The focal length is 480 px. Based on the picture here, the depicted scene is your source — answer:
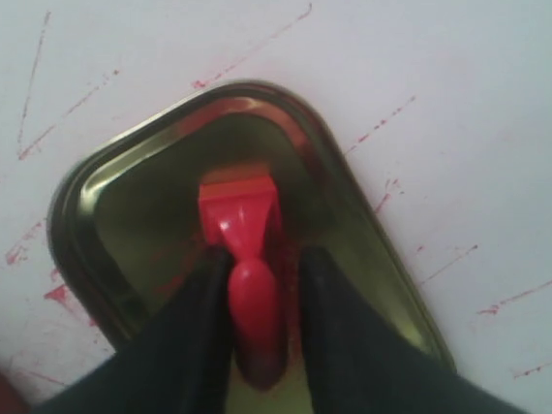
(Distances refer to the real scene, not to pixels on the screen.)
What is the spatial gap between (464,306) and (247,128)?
3.38 inches

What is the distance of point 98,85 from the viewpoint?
0.414 ft

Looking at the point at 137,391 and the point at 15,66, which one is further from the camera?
the point at 15,66

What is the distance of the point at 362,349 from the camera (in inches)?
3.02

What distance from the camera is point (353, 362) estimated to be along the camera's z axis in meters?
0.07

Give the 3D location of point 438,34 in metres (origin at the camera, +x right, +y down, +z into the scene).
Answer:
(0.045, -0.048, 0.131)

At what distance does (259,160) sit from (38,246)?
6.7 cm

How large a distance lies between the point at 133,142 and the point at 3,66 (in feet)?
0.13

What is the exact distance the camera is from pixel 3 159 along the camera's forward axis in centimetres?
13.0

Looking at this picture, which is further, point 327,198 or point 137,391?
point 327,198

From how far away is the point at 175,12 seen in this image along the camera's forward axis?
122 millimetres

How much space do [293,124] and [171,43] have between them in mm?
39

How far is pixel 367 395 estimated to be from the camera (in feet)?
0.21

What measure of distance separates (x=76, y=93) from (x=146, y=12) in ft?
0.10

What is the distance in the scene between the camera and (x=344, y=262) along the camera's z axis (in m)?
0.14

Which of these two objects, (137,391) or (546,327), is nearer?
(137,391)

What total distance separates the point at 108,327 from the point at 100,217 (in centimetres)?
3.2

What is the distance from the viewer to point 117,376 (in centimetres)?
6.9

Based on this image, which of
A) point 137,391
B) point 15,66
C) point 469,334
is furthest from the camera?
point 469,334

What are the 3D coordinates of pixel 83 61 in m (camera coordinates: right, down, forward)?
(-0.051, -0.039, 0.124)

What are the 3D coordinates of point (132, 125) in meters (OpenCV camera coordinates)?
(-0.039, -0.022, 0.128)

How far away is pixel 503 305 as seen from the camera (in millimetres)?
152

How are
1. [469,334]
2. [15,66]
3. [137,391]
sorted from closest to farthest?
[137,391] < [15,66] < [469,334]
